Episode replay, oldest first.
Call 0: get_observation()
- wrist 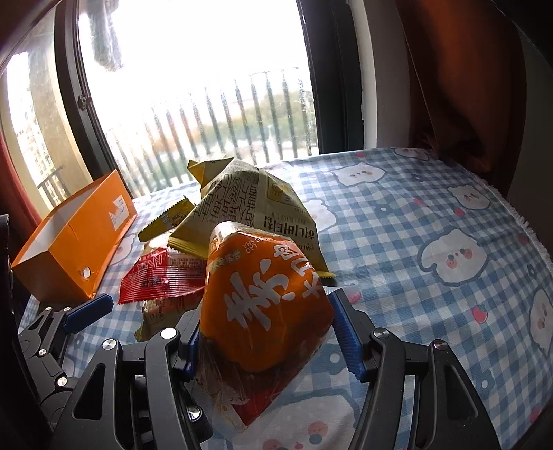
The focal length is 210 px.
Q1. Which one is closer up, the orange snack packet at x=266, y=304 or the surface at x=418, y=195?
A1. the orange snack packet at x=266, y=304

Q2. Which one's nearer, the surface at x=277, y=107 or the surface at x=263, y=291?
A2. the surface at x=263, y=291

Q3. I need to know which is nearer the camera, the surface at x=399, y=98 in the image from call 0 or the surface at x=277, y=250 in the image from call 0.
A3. the surface at x=277, y=250 in the image from call 0

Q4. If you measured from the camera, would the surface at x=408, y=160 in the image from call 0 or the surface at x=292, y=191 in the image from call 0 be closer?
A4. the surface at x=292, y=191 in the image from call 0

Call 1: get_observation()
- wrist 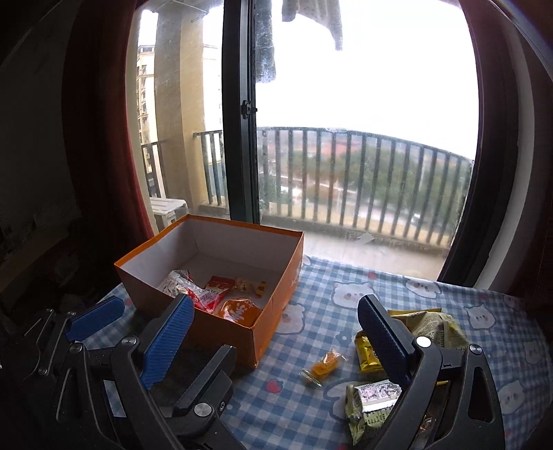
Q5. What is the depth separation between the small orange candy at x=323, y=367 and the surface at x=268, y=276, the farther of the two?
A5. ~0.193 m

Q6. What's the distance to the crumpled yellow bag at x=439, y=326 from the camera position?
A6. ~0.228 m

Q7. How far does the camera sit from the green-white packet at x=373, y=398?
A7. ~0.186 m

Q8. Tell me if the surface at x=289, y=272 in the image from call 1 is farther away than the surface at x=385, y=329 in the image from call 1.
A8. yes

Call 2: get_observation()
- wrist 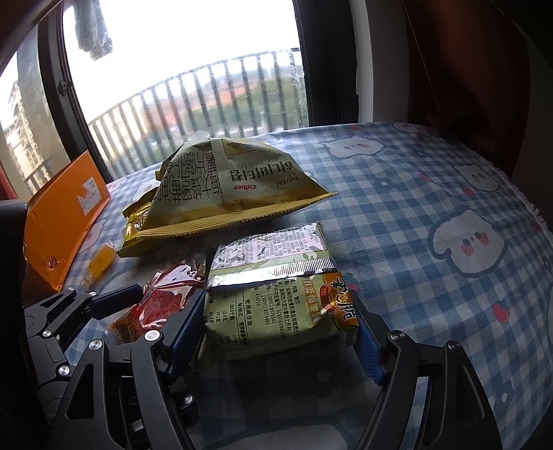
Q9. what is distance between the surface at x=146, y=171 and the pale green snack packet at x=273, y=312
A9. ~0.432 m

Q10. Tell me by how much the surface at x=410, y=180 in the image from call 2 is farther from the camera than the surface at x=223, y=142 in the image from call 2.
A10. ~0.034 m

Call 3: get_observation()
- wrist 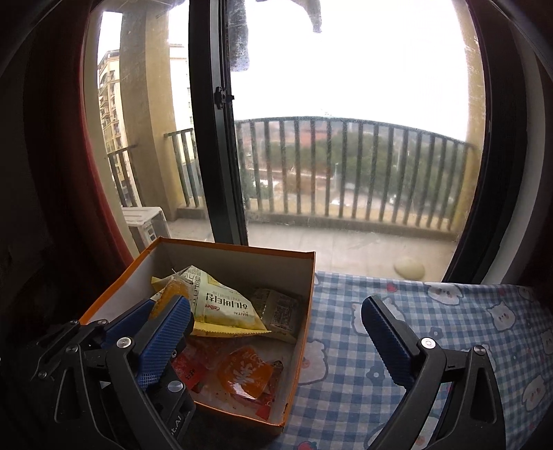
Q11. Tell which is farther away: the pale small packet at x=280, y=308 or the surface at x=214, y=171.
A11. the surface at x=214, y=171

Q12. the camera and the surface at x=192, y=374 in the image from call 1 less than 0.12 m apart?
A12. no

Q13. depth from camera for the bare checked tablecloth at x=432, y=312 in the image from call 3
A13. ~0.306 m

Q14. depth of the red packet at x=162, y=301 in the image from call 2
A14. ~0.128 m

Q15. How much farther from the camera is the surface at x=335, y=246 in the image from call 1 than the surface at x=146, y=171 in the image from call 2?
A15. 0.359 m

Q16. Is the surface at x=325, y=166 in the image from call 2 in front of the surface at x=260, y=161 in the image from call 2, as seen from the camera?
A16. no

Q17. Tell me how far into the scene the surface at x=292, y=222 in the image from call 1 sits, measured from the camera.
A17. ~0.758 m

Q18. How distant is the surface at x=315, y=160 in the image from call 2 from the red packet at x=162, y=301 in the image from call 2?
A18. ~0.253 m

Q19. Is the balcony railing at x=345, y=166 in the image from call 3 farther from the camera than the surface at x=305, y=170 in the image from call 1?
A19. no

